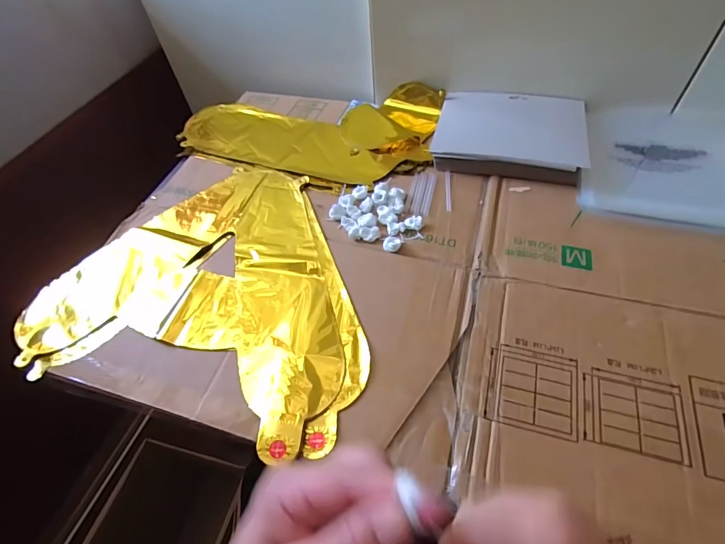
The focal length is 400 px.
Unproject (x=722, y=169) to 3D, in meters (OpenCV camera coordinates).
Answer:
(0.486, -0.139, 0.545)

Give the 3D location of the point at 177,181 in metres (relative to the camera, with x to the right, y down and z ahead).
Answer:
(-0.290, -0.141, 0.631)

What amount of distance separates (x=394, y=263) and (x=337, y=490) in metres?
0.332

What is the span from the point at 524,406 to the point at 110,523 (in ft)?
2.723

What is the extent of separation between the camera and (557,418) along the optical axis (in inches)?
14.69

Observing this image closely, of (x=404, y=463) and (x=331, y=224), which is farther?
(x=331, y=224)

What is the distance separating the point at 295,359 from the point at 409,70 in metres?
0.542

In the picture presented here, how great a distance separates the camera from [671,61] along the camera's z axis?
22.16 inches

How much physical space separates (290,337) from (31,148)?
30.57 inches

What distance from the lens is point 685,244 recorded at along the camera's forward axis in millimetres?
484

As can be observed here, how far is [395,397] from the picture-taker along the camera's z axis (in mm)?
393

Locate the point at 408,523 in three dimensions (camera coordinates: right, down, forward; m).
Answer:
(0.019, 0.104, 0.167)

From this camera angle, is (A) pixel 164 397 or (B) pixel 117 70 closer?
(A) pixel 164 397

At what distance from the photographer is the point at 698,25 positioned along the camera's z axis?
52.8cm

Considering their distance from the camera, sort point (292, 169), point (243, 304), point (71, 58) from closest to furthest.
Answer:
point (243, 304) → point (292, 169) → point (71, 58)

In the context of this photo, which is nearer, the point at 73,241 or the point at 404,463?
the point at 404,463

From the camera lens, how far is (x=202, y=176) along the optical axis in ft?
2.042

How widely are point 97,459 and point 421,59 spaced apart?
1.262 metres

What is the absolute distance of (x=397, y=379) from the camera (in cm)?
40.2

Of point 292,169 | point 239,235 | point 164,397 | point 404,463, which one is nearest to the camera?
point 404,463

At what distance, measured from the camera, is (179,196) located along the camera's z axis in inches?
23.69

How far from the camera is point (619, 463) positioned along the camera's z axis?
349 mm

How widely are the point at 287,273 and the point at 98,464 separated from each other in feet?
3.327
